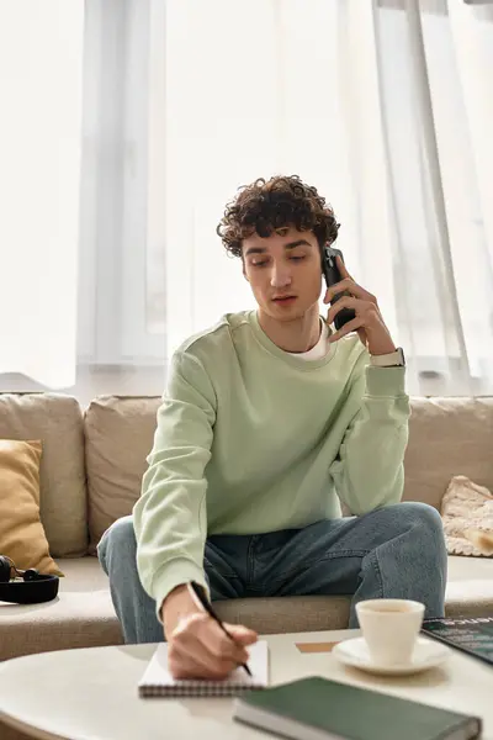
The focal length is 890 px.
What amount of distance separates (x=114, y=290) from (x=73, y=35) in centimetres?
79

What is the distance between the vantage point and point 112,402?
240 centimetres

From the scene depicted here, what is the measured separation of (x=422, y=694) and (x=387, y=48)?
8.13ft

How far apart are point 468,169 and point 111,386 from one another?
1.38 metres

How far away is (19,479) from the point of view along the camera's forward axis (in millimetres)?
2102

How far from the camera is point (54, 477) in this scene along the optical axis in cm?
227

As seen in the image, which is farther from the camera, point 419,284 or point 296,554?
point 419,284

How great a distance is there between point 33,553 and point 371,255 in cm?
145

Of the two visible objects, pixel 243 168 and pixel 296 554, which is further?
pixel 243 168

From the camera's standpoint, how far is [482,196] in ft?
9.78

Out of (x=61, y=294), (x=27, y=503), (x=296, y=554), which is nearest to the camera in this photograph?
(x=296, y=554)

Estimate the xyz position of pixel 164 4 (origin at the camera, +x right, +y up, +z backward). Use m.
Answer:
(-0.26, 1.15, -2.79)

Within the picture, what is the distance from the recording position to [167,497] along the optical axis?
132 centimetres

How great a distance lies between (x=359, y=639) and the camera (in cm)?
111

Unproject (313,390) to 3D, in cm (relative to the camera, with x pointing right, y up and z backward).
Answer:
(13, -4, -170)

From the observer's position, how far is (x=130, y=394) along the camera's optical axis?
2.62 metres

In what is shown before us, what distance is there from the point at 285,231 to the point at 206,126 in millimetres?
1221

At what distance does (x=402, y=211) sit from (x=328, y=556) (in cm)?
160

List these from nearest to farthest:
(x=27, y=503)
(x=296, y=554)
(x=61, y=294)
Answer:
(x=296, y=554) → (x=27, y=503) → (x=61, y=294)

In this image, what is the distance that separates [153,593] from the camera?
1.18 m

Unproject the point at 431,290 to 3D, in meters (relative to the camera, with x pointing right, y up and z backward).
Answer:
(0.60, 0.26, -2.88)

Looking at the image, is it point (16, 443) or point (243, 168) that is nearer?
point (16, 443)

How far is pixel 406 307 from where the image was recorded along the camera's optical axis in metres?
2.85
